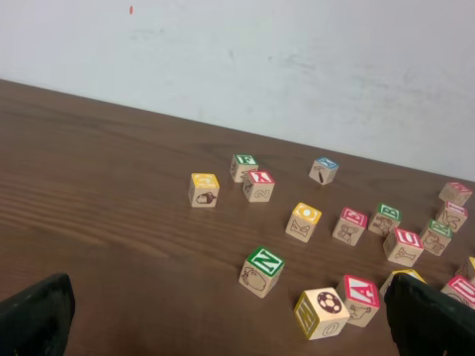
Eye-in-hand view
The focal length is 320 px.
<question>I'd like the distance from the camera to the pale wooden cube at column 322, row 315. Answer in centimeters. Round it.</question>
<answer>26 cm</answer>
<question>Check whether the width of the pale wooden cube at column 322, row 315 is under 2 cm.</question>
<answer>no</answer>
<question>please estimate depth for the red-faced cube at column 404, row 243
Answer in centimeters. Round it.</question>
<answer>36 cm</answer>
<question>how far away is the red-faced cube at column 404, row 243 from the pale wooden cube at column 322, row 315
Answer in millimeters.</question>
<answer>168 mm</answer>
